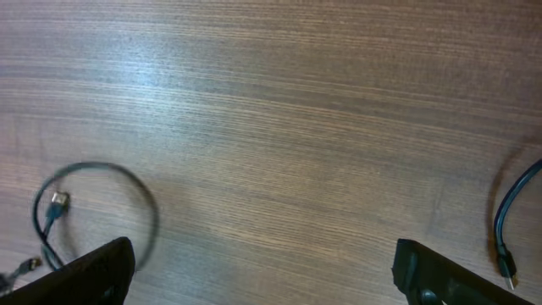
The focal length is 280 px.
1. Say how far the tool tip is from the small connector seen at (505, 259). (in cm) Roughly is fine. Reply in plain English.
The gap is 27 centimeters.
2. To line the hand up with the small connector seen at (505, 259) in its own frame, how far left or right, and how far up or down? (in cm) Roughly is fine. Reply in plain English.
Shift 21 centimeters right and 12 centimeters down.
